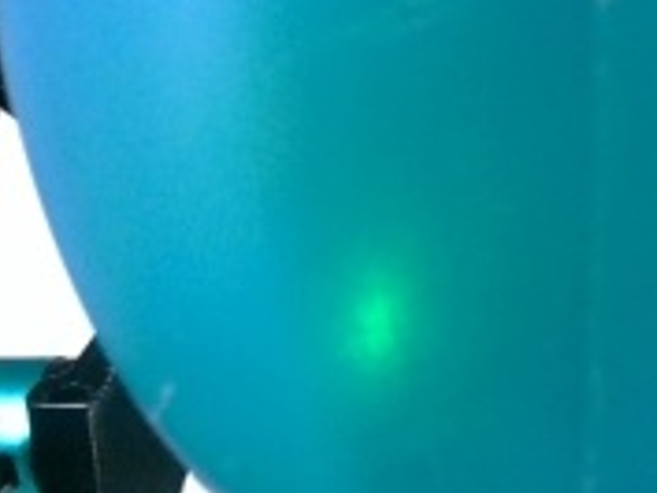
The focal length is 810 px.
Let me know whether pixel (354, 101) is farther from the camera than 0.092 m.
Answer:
No
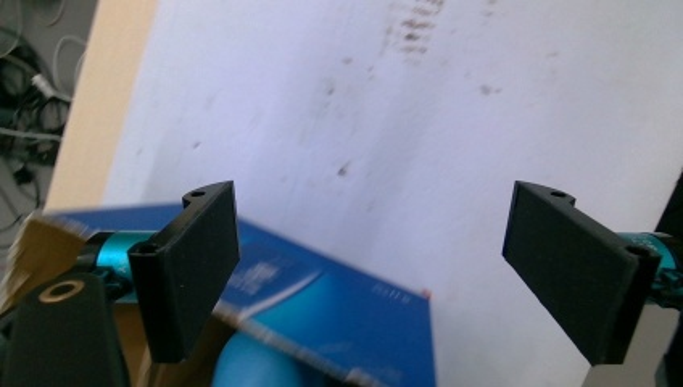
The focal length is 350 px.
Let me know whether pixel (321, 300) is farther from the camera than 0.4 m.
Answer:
No
